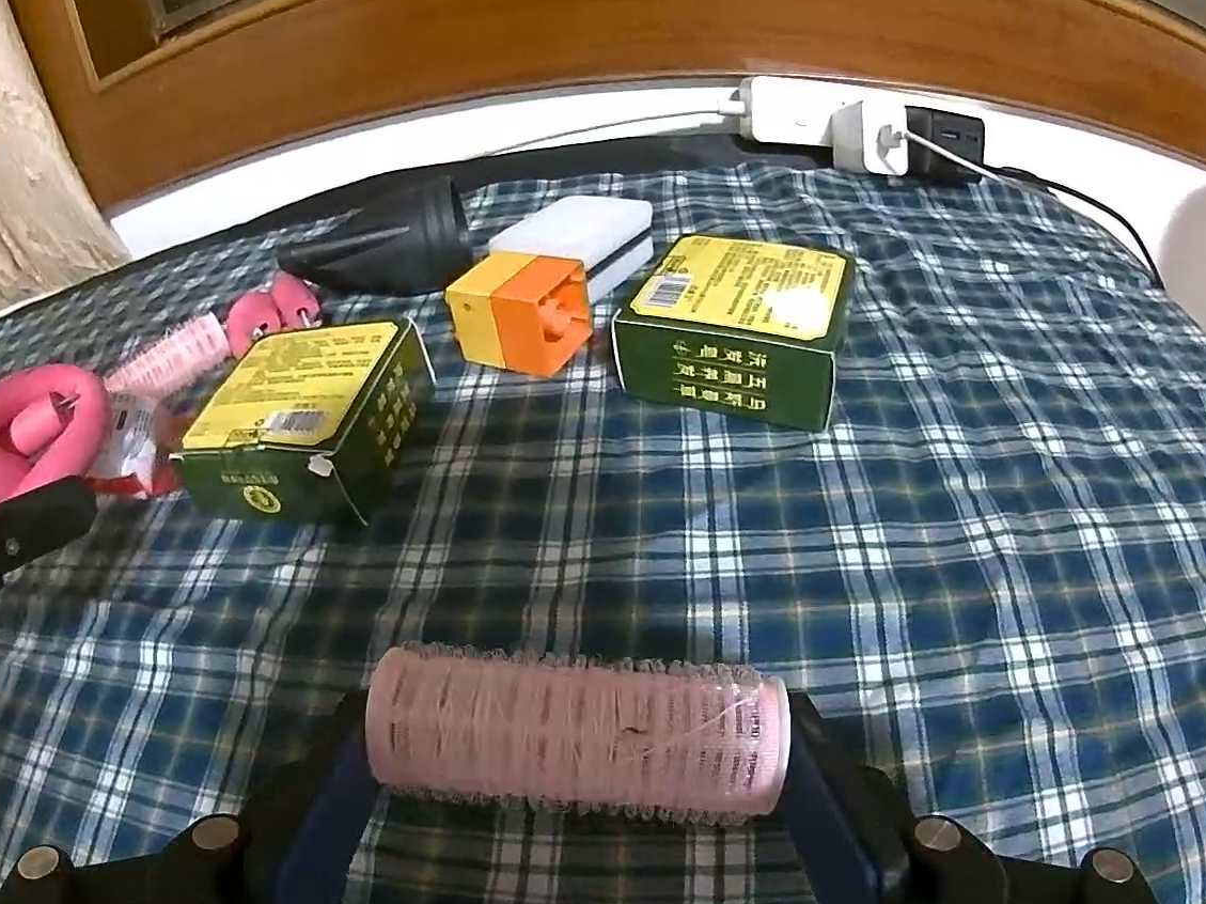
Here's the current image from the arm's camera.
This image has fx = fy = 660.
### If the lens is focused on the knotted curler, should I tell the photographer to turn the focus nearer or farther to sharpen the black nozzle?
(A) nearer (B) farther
B

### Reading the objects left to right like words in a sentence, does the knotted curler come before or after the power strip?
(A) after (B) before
B

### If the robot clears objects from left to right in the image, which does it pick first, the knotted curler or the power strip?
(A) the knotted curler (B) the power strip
A

